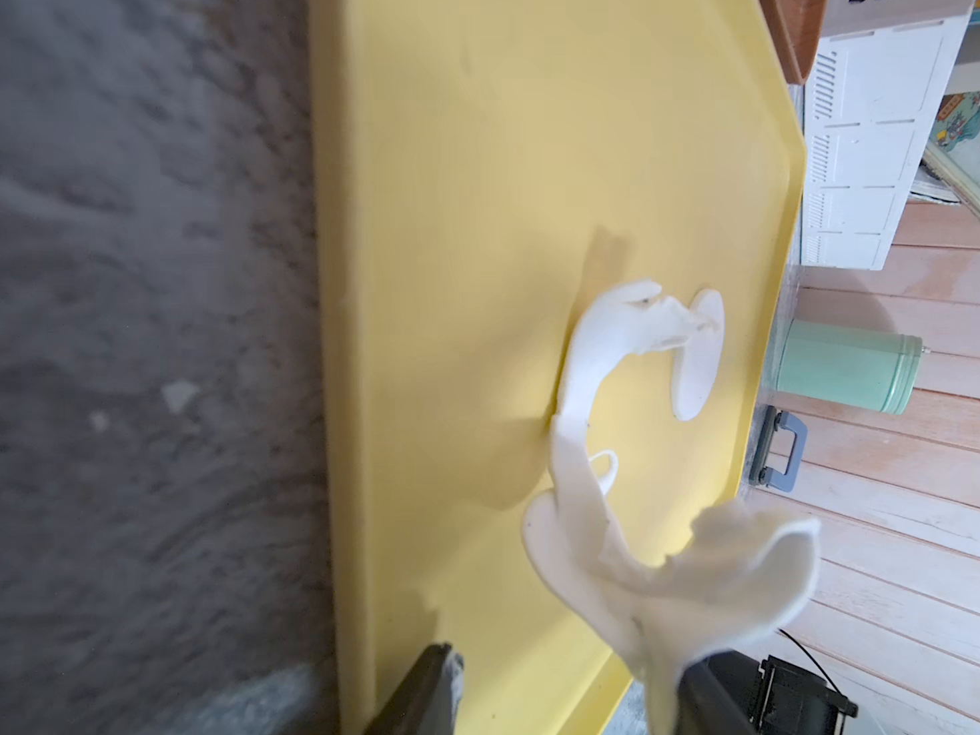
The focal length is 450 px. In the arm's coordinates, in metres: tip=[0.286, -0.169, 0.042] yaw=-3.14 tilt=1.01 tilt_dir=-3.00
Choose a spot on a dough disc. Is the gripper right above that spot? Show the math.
Dough disc: at (698, 354)
Where the gripper would land: (460, 602)
Error right in the picture ≈ 0.158 m
Error up in the picture ≈ 0.025 m
Picture right, in the arm's axes = (cos(yaw), sin(yaw)) = (cos(-3.14), sin(-3.14)) = (-1.000, -0.002)
Picture up, in the arm's axes = (-sin(yaw), cos(yaw)) = (0.002, -1.000)
Move = error right · picture right + error up · picture up = 0.158 · (-1.000, -0.002) + 0.025 · (0.002, -1.000) = (-0.158, -0.025) m
New position = tip + move = (0.286, -0.169) + (-0.158, -0.025) = (0.128, -0.194) m
Distance to move = √((-0.158)² + (-0.025)²) = 0.160 m
Lined up (within 0.02 m)? 0.160 ≥ 0.02, so no
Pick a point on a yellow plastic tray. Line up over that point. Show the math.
Yellow plastic tray: at (479, 167)
Where the gripper would land: (460, 602)
Error right in the picture ≈ 0.008 m
Error up in the picture ≈ 0.090 m
Picture right, in the arm's axes = (cos(yaw), sin(yaw)) = (cos(-3.14), sin(-3.14)) = (-1.000, -0.002)
Picture up, in the arm's axes = (-sin(yaw), cos(yaw)) = (0.002, -1.000)
Move = error right · picture right + error up · picture up = 0.008 · (-1.000, -0.002) + 0.090 · (0.002, -1.000) = (-0.008, -0.090) m
New position = tip + move = (0.286, -0.169) + (-0.008, -0.090) = (0.278, -0.259) m
Distance to move = √((-0.008)² + (-0.090)²) = 0.090 m
Already lined up (within 0.02 m)? 0.090 ≥ 0.02, so no
